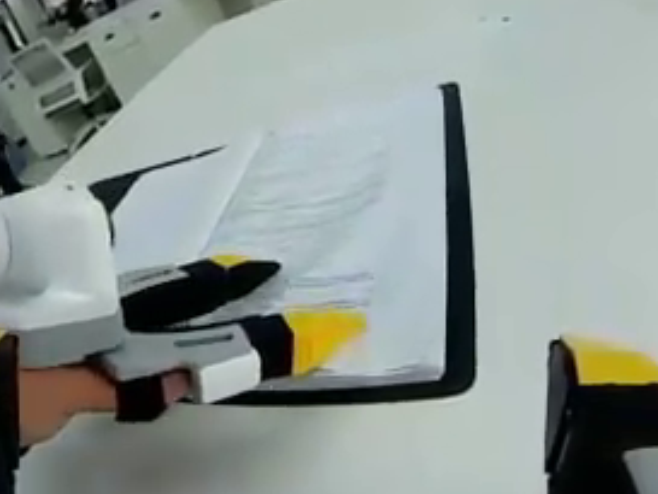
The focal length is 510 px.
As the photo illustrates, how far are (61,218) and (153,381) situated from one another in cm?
7.9

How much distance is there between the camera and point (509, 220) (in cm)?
30.3

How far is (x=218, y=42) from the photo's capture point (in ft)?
3.35

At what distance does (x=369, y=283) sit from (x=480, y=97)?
223 millimetres

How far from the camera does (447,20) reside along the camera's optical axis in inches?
23.25

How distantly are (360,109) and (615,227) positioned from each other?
0.28 meters

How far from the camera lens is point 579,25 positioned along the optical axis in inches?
17.48

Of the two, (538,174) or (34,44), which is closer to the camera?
(538,174)

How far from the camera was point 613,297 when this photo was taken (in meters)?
0.23

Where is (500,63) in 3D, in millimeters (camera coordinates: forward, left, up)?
(453, -171, 169)

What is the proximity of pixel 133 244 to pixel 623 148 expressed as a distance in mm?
416

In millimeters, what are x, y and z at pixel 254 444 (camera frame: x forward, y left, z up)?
(253, 36, -106)

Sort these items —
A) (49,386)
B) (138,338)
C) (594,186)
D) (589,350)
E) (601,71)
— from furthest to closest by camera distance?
(601,71)
(594,186)
(138,338)
(49,386)
(589,350)

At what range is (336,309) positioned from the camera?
0.29 metres

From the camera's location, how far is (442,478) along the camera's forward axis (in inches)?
8.06

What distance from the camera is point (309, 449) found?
240 millimetres

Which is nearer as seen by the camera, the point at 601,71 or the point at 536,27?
the point at 601,71

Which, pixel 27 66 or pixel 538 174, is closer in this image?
pixel 538 174

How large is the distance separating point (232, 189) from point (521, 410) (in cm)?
32.3

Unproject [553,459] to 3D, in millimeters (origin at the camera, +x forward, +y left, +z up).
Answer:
(126, -63, -63)

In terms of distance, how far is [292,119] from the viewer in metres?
0.54

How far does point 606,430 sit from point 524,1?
1.891 feet

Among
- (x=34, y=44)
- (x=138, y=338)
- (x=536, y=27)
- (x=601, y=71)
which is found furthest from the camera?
(x=34, y=44)
